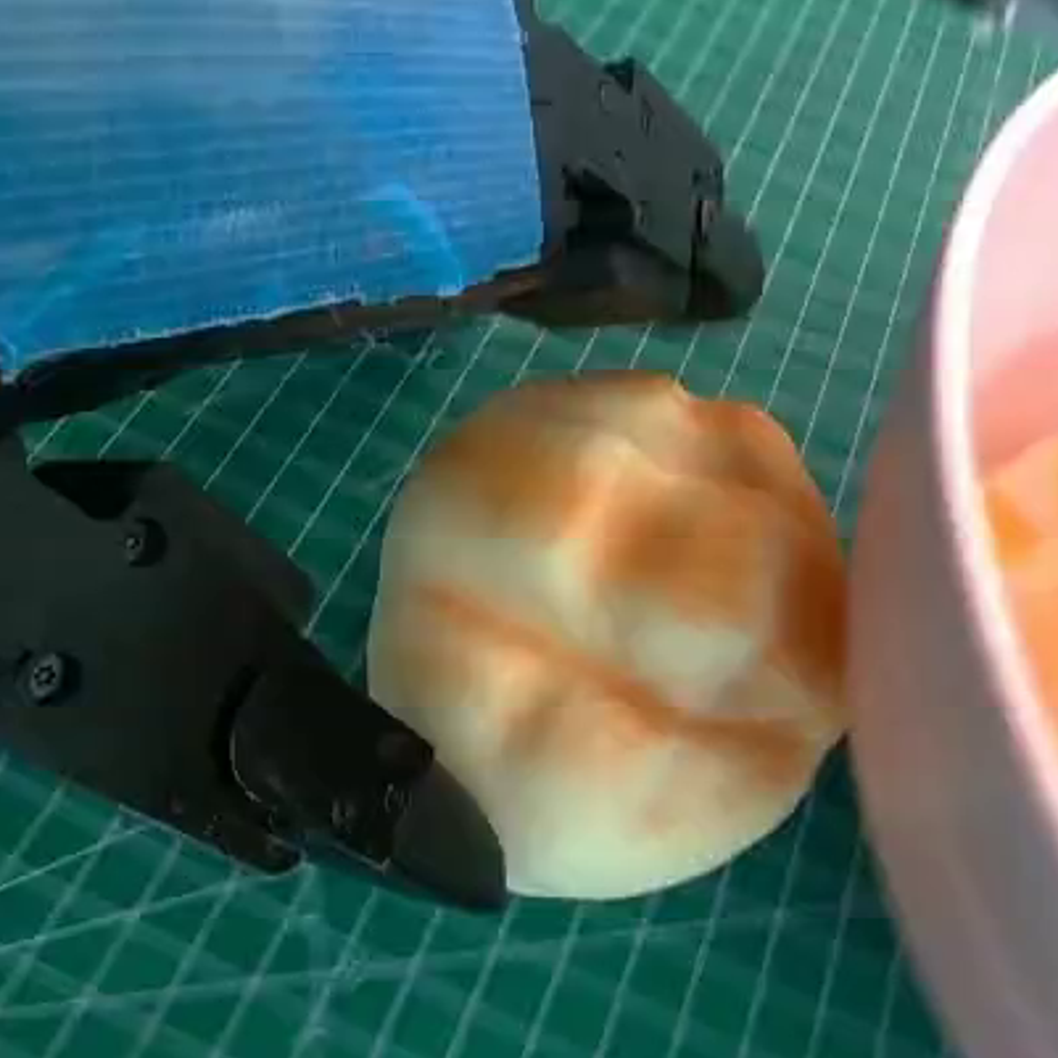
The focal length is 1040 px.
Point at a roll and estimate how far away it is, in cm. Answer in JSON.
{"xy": [602, 626], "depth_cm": 13.6}
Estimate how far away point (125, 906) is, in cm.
14.5
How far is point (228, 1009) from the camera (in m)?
0.140
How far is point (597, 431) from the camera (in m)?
0.148
